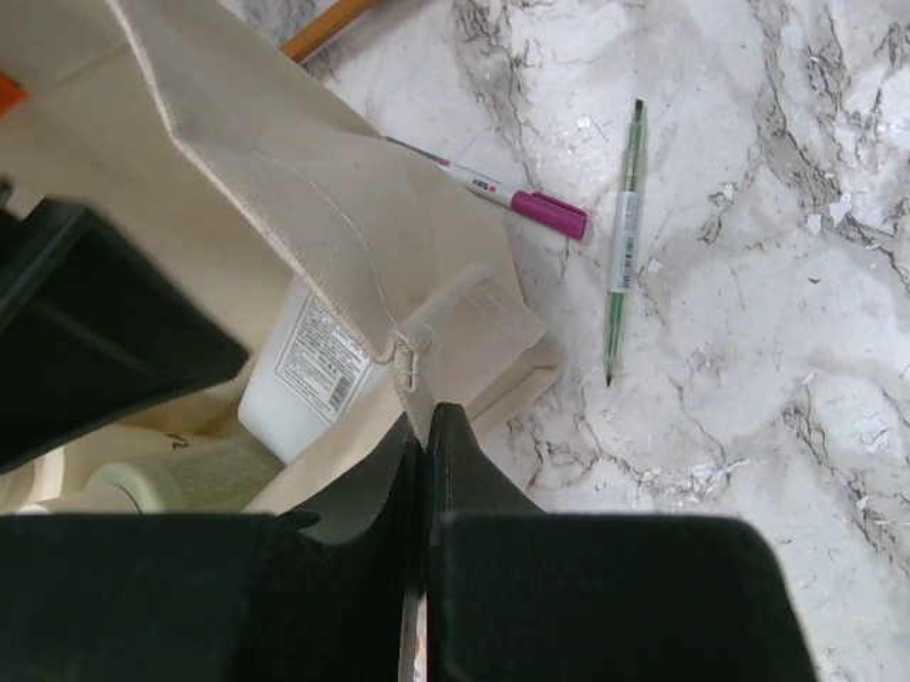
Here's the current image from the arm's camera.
Q: How far forward along the approach axis does the green pen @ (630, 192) sit relative to the gripper's fingertips? Report lengths in millimetres. No need to be exact.
A: 147 mm
Q: How far to go forward till I'm level with the pink marker? Report lengths in millimetres. No need to be exact.
A: 157 mm
Q: By how much, and which way, is the pink marker off to the side of the gripper? Report lengths in millimetres. No need to be exact.
A: right: 48 mm
